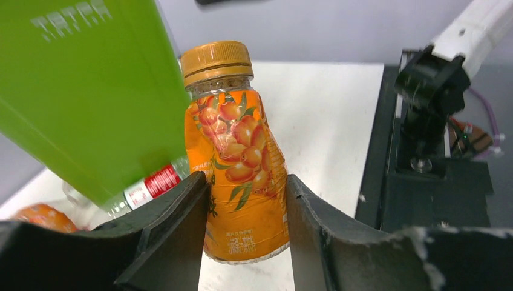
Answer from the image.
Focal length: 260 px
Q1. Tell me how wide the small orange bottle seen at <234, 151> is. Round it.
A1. 5 centimetres

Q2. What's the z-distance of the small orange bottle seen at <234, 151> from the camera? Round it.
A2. 12 centimetres

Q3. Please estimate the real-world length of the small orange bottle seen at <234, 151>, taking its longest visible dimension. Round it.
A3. 11 centimetres

